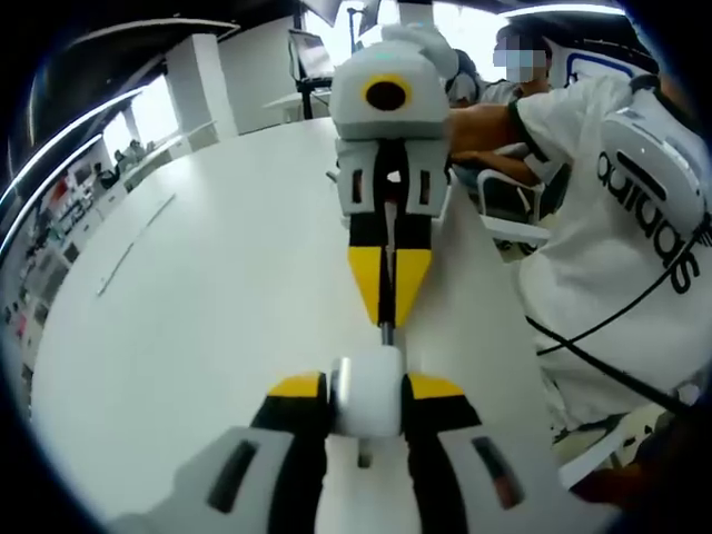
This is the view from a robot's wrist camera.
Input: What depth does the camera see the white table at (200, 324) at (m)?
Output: 0.170 meters
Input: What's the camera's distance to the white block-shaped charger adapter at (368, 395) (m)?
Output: 0.094 meters
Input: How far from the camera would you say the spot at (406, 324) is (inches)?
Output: 6.2 inches
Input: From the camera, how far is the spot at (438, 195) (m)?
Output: 0.145 meters
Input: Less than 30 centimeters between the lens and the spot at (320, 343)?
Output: Yes
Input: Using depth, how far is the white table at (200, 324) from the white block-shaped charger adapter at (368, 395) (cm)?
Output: 16.5 centimeters
